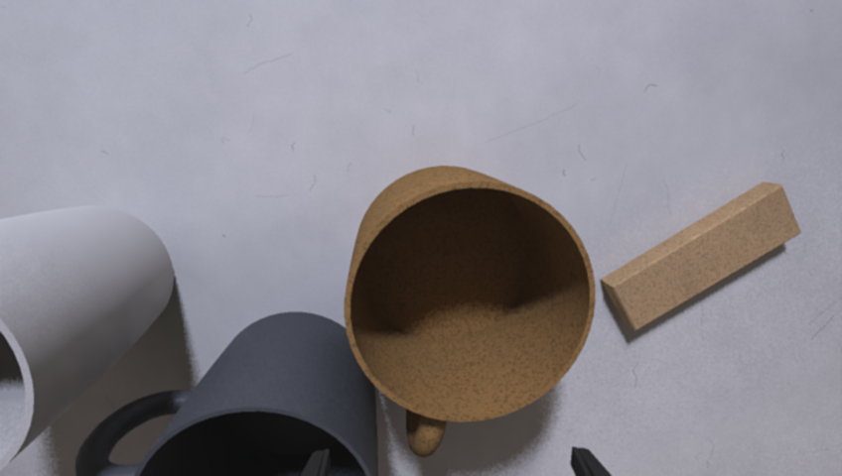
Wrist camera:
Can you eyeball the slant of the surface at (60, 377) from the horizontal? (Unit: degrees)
About 90 degrees.
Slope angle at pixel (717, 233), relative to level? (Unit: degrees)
About 0 degrees.
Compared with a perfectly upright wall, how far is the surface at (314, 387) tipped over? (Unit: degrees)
About 0 degrees.
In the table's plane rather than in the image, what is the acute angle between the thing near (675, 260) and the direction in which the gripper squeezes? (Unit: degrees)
About 32 degrees.
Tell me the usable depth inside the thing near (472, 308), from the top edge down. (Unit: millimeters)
About 63mm.
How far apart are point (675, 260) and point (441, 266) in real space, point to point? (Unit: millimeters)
About 108mm.
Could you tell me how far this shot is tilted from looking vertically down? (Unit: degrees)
About 14 degrees.
